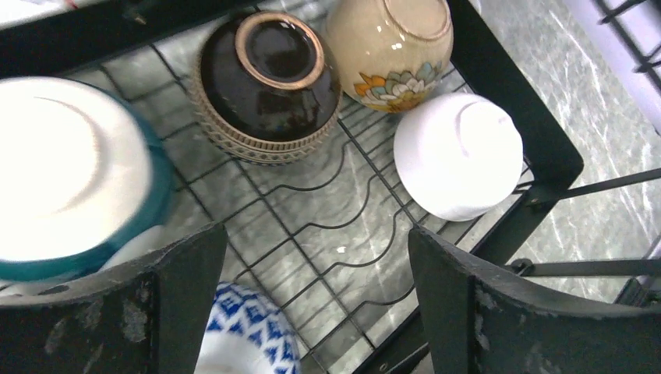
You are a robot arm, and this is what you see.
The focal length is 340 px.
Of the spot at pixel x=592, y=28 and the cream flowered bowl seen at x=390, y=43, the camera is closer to the cream flowered bowl seen at x=390, y=43.
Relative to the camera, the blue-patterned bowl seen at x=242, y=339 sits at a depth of 17.3 centimetres.
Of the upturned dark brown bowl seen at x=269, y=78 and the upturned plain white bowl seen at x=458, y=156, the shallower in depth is the upturned dark brown bowl.
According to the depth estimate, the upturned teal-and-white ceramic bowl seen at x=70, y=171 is 15.1 centimetres from the camera.
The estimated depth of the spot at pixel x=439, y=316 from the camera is 10.7 centimetres.
